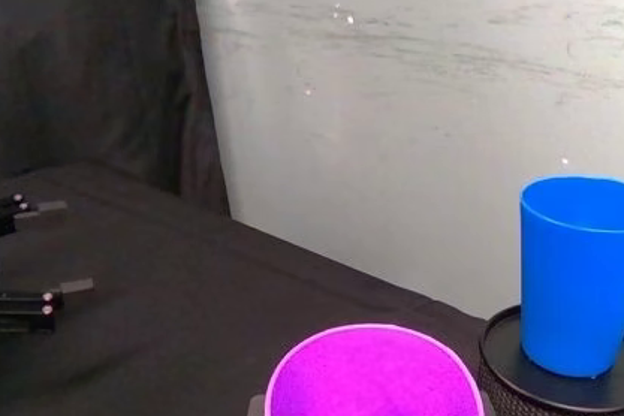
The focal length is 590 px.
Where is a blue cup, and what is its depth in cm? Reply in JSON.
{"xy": [591, 232], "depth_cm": 23.9}
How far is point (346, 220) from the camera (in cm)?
98.4
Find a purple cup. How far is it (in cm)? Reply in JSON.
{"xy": [373, 407], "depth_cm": 16.5}
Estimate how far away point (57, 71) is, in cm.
80.9
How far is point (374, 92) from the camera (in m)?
0.849
